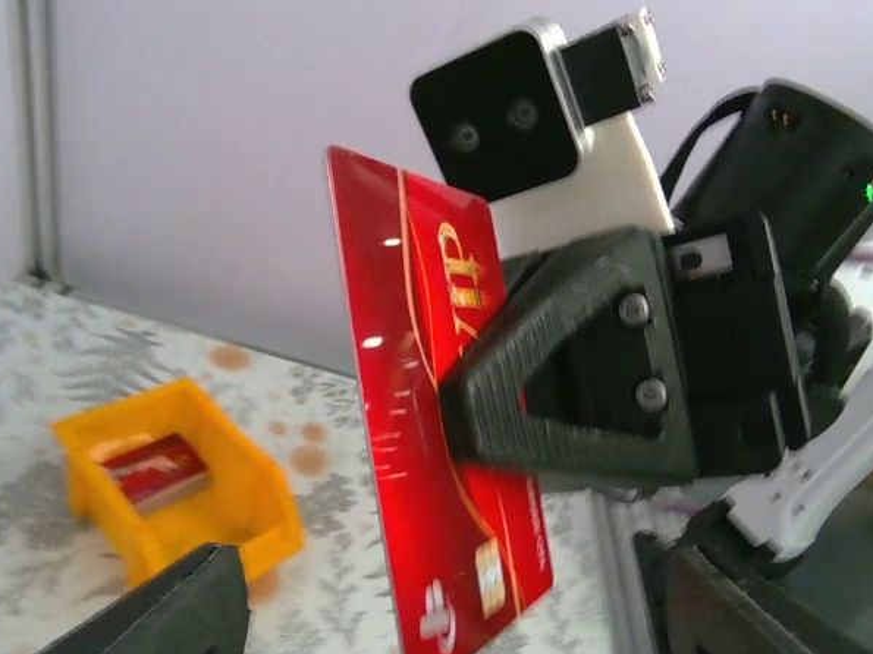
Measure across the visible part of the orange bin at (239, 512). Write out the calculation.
Physical span ≈ 14.3 cm
Edges: (92, 520), (272, 460)
Span in pixels = √((272 − 92)² + (520 − 460)²) = 190 px
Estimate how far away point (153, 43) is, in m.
0.639
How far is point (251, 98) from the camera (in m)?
0.665
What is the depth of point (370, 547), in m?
0.577
